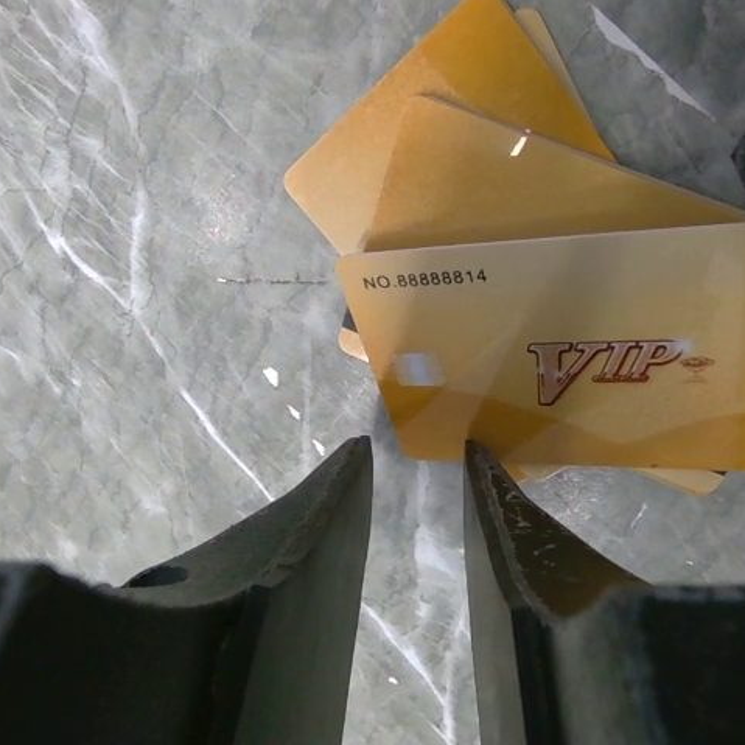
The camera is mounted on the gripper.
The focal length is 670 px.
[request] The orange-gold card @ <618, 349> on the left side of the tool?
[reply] no
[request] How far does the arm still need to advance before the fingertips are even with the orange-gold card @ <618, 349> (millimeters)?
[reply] around 7 millimeters
